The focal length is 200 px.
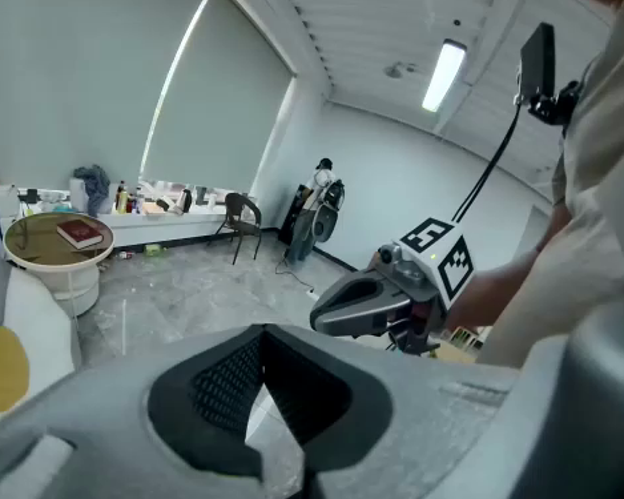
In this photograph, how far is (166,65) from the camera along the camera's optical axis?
908 mm

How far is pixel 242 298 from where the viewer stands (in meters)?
1.688

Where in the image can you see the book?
(80,234)

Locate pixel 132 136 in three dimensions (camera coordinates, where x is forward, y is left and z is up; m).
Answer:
(0.997, 1.345, 0.852)

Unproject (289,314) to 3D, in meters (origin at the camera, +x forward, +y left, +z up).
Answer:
(1.831, 0.195, -0.605)

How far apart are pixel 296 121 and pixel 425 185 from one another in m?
2.351

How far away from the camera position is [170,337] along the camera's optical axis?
0.980 meters

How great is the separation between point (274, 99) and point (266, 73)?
1.276 ft

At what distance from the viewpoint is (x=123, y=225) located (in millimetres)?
1142

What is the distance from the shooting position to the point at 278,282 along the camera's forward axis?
225.6cm

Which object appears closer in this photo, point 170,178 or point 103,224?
point 103,224

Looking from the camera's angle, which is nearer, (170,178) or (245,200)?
(170,178)

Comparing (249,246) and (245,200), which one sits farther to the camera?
(249,246)

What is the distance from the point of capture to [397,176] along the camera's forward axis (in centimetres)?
324.7

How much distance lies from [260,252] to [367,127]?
2873 millimetres

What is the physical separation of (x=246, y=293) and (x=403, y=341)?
172.4 cm

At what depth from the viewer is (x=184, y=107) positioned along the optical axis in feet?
4.137

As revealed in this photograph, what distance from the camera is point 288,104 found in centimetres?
248.0
